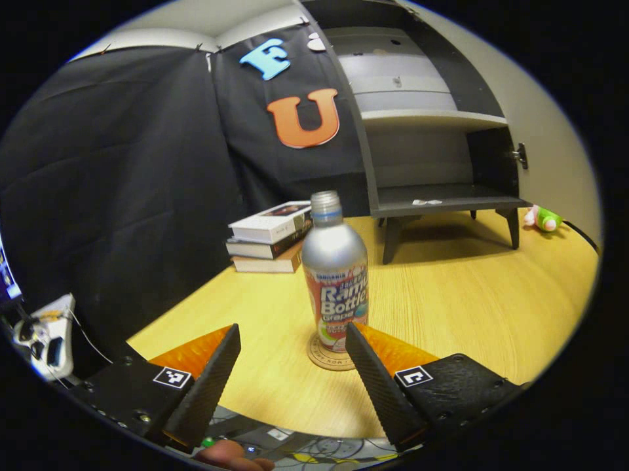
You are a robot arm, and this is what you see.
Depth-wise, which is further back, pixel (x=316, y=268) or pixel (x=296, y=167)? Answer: Pixel (x=296, y=167).
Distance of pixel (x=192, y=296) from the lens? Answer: ~16.2 in.
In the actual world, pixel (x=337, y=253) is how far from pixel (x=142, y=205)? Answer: ~28.3 in.
